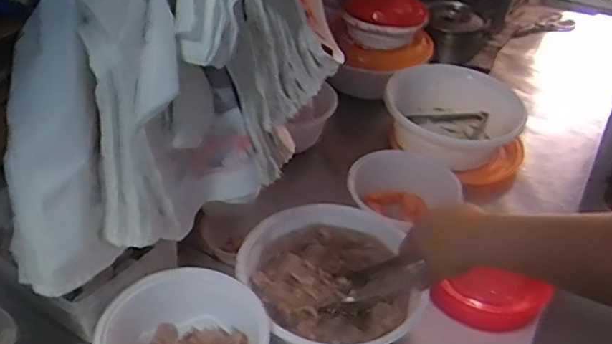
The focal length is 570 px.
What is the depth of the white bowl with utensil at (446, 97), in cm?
102.2
